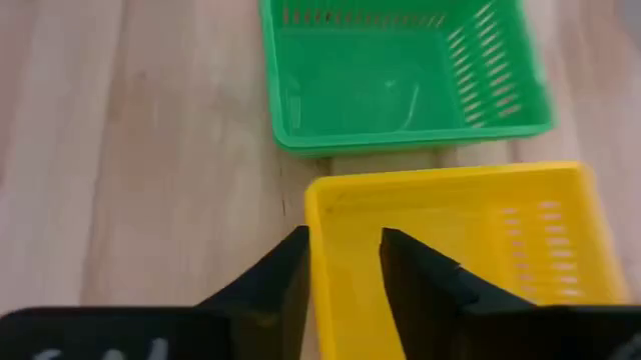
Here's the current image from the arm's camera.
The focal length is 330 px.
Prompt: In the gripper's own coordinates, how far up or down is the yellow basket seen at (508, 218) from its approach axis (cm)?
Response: down 4.3 cm

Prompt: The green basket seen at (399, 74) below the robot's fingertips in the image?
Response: no

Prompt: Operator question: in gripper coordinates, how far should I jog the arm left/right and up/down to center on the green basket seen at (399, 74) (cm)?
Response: right 4.9 cm / up 4.6 cm

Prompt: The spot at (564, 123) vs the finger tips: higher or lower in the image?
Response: higher

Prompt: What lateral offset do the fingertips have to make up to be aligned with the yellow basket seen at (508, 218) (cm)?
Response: right 11.6 cm

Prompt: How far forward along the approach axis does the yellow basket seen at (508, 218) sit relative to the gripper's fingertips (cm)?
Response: 9.9 cm

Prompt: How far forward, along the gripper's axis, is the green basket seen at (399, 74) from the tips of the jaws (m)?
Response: 0.157 m

